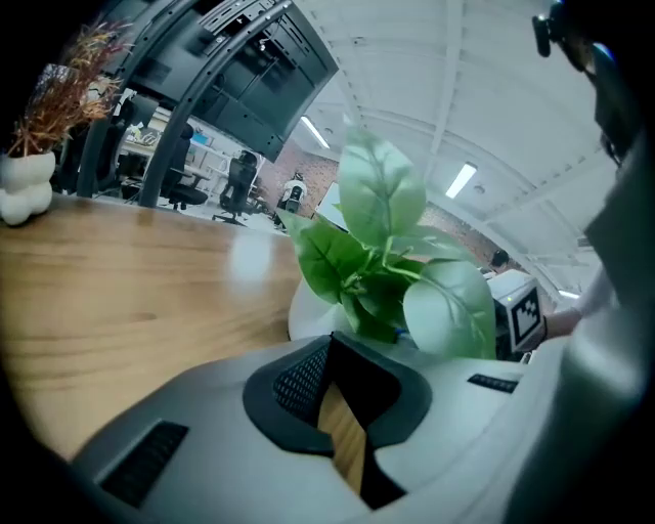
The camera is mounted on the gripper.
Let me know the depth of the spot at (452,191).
7.1 feet
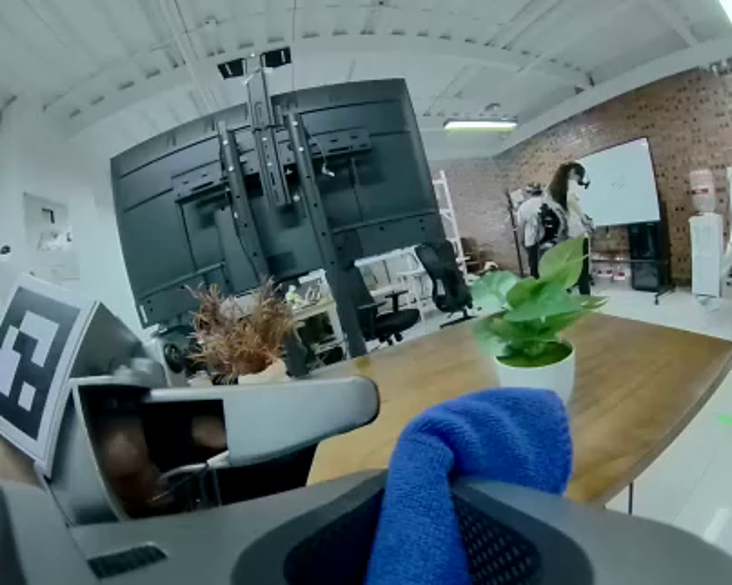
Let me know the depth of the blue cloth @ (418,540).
0.2 feet
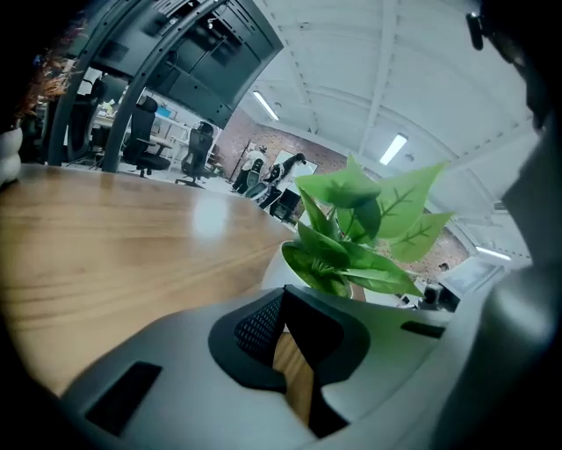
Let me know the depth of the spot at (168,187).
0.9 feet
